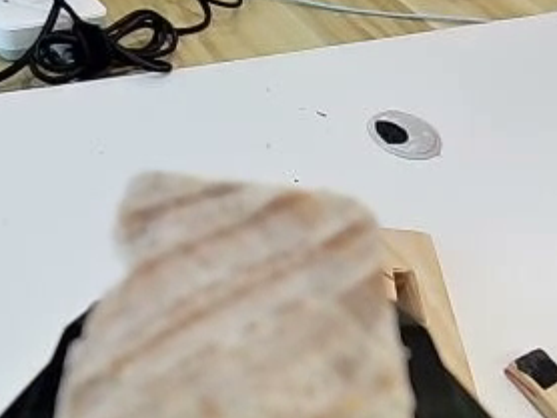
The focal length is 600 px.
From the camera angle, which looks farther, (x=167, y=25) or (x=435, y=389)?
(x=167, y=25)

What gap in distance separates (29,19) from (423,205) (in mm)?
286

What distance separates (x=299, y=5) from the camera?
54.8cm

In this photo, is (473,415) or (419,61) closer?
(473,415)

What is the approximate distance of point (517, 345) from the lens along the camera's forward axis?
0.322 m

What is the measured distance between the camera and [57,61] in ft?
1.331

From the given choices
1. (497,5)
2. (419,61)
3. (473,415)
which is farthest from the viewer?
(497,5)

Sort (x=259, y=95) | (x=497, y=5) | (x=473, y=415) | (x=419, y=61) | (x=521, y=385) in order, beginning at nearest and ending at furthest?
(x=473, y=415)
(x=521, y=385)
(x=259, y=95)
(x=419, y=61)
(x=497, y=5)

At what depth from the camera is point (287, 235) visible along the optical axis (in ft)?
0.260

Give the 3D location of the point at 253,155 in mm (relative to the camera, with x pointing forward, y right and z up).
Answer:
(381, -16, 33)

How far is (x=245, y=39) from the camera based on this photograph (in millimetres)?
486

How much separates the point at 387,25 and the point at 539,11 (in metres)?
0.190

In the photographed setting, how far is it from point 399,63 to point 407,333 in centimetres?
45.1

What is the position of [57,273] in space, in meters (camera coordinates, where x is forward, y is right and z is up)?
(0.284, -0.106, -0.031)

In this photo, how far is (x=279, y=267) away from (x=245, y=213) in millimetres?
11

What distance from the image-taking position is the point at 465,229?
379mm

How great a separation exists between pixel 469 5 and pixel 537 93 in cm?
14.9

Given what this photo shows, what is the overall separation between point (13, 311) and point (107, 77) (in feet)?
0.639

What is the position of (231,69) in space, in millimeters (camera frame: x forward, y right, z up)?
(441, -34, 98)

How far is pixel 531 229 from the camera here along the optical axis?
394 mm

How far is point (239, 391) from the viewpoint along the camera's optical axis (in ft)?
0.211

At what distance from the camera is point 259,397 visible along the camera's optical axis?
64 millimetres

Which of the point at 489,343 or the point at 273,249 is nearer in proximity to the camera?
the point at 273,249
